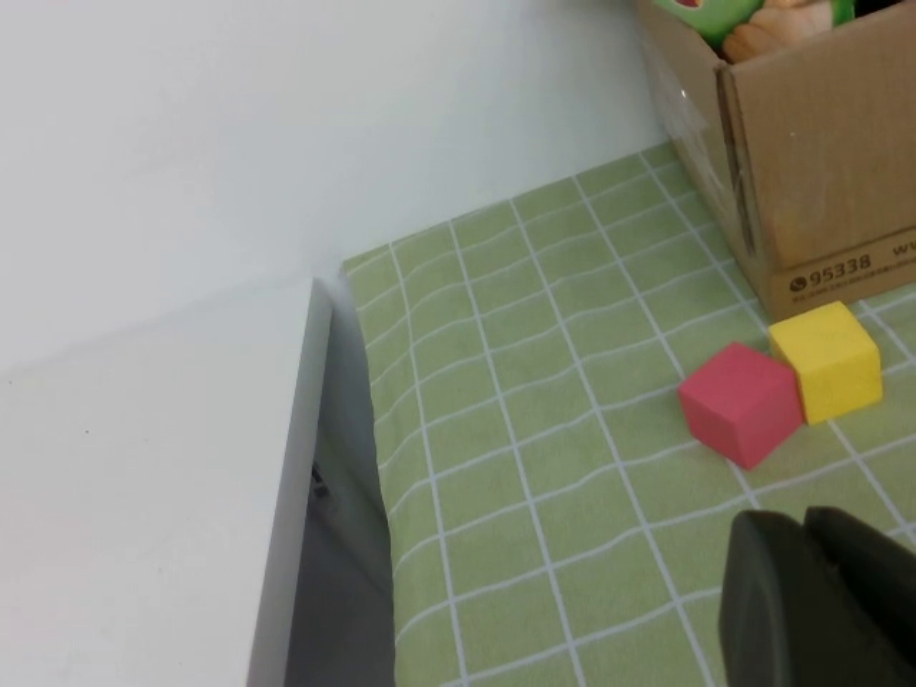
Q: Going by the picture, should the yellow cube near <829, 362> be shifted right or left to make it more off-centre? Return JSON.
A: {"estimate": "right"}
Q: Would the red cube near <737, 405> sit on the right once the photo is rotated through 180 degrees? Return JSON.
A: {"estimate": "no"}
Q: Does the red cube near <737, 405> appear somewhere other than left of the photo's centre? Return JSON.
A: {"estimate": "yes"}
